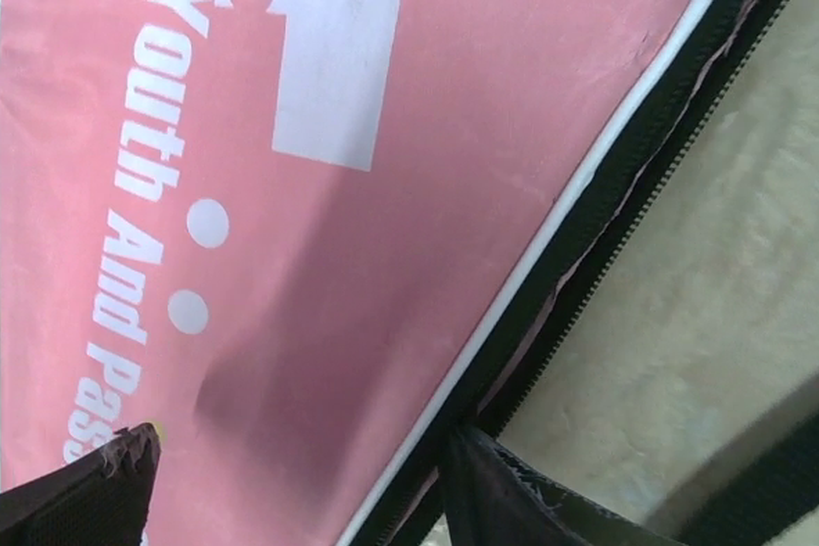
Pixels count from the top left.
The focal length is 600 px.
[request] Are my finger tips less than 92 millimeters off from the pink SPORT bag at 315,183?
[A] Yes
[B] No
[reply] A
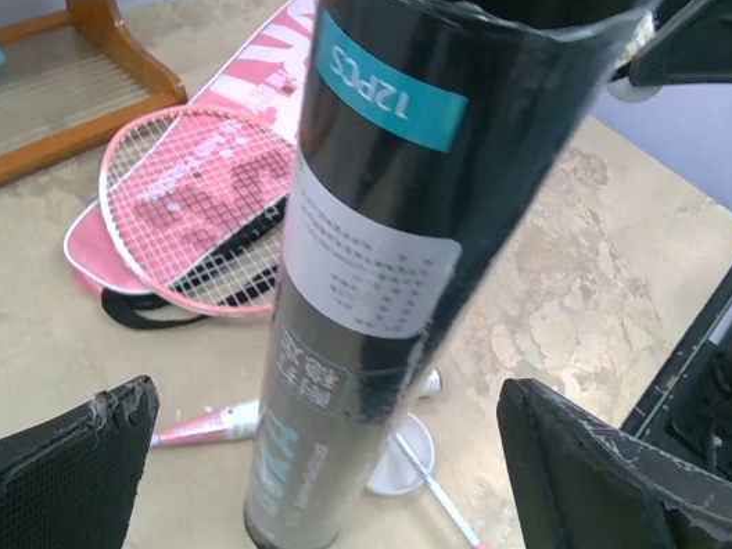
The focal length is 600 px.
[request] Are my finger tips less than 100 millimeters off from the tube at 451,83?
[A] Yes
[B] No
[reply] A
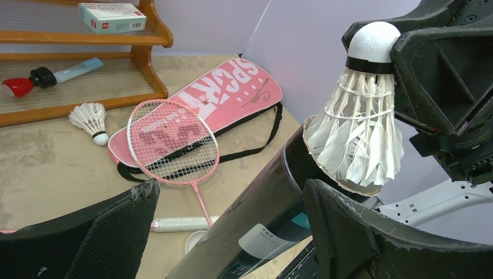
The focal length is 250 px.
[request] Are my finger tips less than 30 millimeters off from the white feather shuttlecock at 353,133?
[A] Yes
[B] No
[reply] B
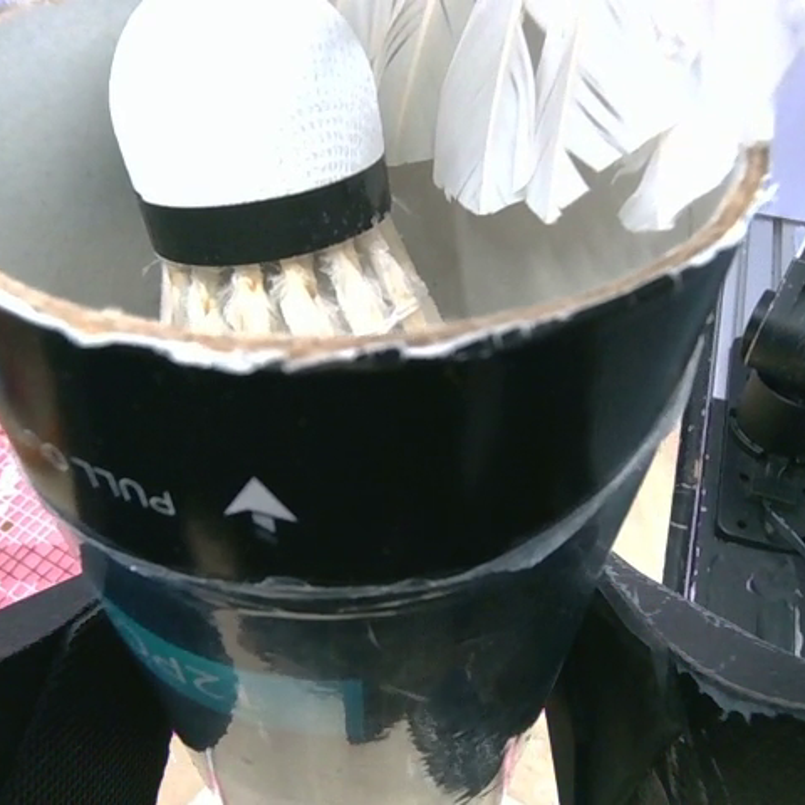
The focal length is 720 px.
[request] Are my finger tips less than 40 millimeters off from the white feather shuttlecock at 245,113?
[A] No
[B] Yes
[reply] A
